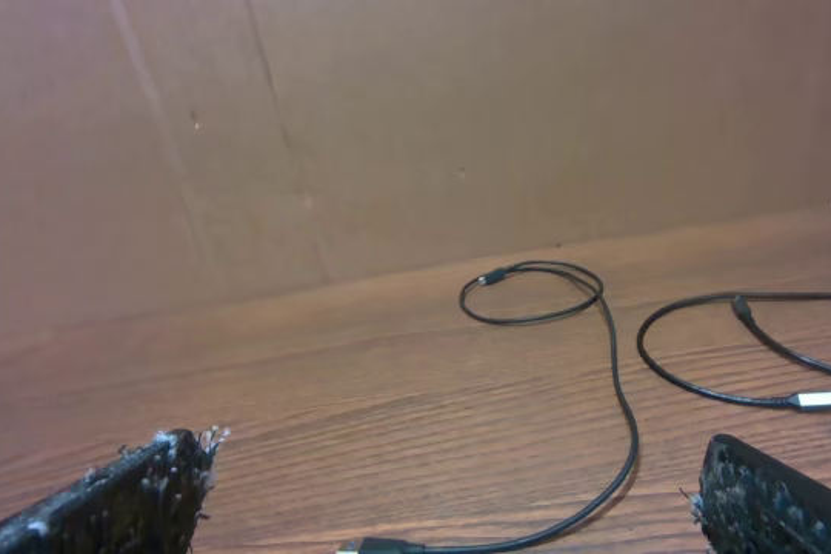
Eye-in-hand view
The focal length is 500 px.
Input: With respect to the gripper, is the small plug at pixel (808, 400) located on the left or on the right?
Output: right
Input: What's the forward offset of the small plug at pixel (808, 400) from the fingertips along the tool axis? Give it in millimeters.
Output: ~190 mm
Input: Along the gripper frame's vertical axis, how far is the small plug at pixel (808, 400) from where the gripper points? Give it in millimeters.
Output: down: 138 mm
